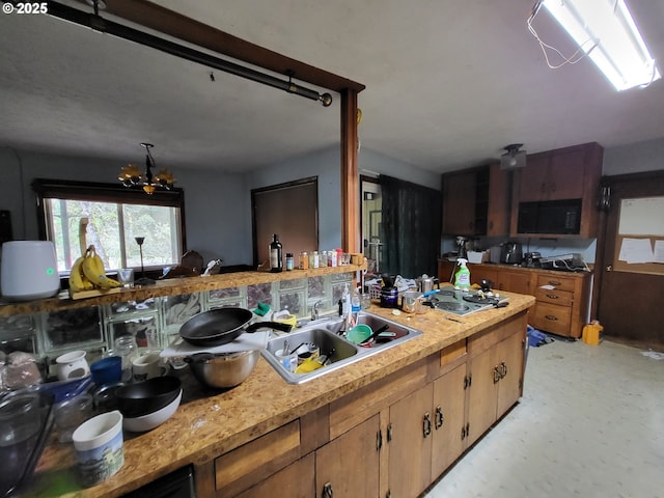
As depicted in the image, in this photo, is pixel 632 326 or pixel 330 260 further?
pixel 632 326

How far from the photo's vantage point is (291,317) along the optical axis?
1.35m

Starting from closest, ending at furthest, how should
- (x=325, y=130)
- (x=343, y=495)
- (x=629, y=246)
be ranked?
(x=343, y=495) < (x=325, y=130) < (x=629, y=246)

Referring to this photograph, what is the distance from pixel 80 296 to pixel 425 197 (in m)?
3.86

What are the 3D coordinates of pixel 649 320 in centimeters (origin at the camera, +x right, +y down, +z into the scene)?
(358, 80, 285)

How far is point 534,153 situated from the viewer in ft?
10.4

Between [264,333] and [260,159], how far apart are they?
265cm

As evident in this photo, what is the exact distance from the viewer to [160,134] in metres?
2.29

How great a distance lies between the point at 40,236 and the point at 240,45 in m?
2.57

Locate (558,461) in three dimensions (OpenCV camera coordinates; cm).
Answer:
(136, 128, 152)

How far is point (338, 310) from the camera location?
1.56m

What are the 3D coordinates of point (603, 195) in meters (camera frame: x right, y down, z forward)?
(3.18, -0.63, 2.97)

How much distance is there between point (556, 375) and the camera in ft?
7.79

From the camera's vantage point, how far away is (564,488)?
1365 mm

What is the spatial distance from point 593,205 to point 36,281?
460 cm

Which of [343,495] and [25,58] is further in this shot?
[25,58]

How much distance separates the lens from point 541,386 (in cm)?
221

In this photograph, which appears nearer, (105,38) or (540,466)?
(105,38)

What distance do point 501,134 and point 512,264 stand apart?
187cm

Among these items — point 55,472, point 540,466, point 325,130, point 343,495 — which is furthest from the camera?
point 325,130

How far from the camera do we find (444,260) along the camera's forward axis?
409 centimetres

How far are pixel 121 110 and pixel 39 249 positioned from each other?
1.63 m

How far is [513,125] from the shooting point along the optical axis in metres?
2.30
